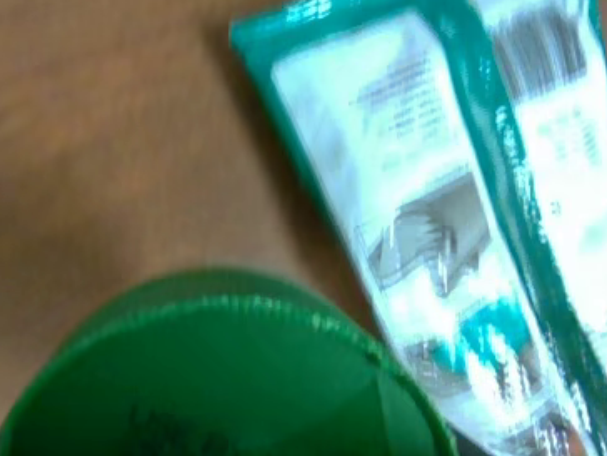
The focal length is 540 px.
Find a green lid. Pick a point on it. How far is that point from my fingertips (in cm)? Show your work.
Where the fingertips would meet: pixel (224, 451), depth ≈ 9.5 cm
Green lid: pixel (222, 433), depth ≈ 7.4 cm
Ahead = object depth - fingertip depth = 7.4 - 9.5 = -2.1 cm
Right of the fingertips ≈ 0.0 cm
Down from the fingertips ≈ -1.0 cm
Straight-line distance = √(ahead² + right² + down²) = √((-2.1)² + 0.0² + (-1.0)²) = 2.3 cm
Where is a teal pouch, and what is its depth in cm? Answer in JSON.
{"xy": [426, 67], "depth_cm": 19.4}
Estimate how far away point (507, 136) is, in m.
0.202
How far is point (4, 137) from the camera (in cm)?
19.3
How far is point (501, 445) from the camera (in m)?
0.203
